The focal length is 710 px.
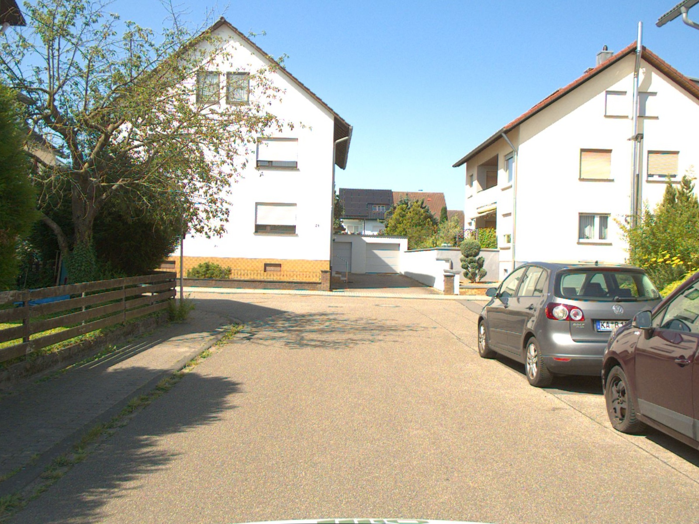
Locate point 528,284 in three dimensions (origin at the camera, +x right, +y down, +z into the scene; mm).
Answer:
(2549, 305, 10113)

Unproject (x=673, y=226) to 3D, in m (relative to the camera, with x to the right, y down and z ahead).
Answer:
(6.68, -0.69, 14.69)

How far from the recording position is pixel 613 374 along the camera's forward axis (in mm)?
7152

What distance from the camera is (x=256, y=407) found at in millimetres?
7330

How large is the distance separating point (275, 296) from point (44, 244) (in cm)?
878

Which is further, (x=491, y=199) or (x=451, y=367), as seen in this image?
(x=491, y=199)

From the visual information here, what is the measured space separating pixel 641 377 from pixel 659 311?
2.23 feet

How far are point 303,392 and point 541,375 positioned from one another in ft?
10.1

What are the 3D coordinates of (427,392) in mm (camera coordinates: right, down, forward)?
(909, 1438, 8188)

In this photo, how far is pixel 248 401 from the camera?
25.1 feet

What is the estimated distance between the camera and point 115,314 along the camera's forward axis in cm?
1388

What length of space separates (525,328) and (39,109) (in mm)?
10092

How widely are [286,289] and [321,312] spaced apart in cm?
1086

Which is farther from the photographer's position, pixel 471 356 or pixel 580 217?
pixel 580 217

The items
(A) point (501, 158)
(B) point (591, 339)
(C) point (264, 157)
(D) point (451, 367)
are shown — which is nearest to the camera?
(B) point (591, 339)

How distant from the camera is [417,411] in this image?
7272mm

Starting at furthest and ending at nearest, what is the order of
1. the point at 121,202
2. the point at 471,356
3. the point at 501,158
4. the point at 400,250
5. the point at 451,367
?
the point at 400,250, the point at 501,158, the point at 121,202, the point at 471,356, the point at 451,367

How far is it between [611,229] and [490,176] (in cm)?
1030

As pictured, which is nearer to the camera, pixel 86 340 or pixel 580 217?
pixel 86 340

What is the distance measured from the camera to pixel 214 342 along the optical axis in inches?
495

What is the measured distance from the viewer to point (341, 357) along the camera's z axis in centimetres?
1093

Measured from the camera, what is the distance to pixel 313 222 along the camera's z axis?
31.8 meters

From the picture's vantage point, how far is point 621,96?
32.2 meters
